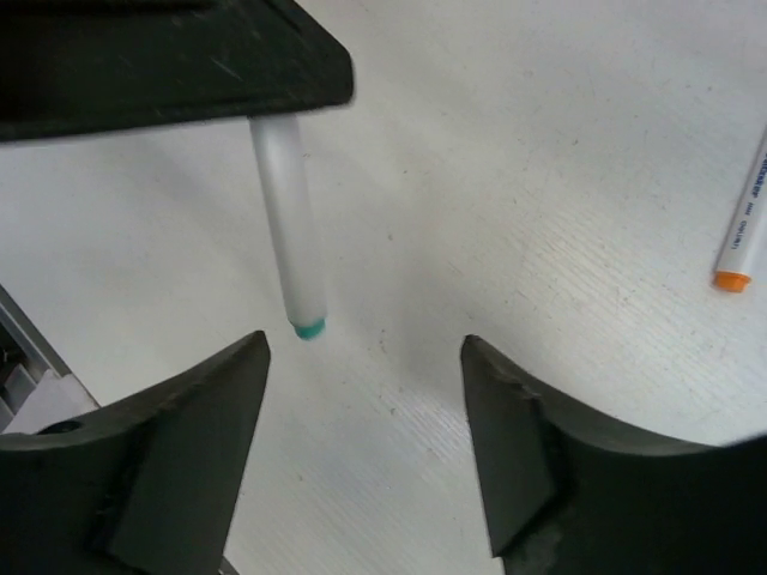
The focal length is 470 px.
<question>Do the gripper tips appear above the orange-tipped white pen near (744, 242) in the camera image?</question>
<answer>No</answer>
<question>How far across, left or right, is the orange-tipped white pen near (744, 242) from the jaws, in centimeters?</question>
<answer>Right 15.6 centimeters</answer>
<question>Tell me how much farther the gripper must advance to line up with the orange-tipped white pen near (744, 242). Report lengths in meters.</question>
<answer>0.058 meters</answer>
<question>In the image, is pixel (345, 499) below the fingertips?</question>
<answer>Yes</answer>
